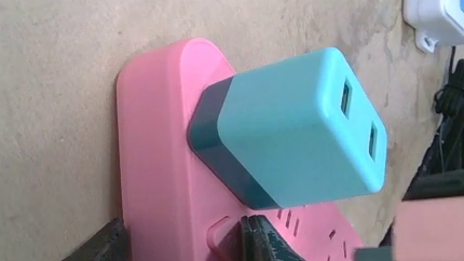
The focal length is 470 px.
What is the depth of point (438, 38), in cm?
36.1
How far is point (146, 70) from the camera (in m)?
0.15
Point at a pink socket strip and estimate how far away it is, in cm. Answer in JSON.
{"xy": [183, 211], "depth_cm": 13.5}
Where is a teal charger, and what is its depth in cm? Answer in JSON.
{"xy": [286, 136], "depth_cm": 12.0}
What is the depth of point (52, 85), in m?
0.14
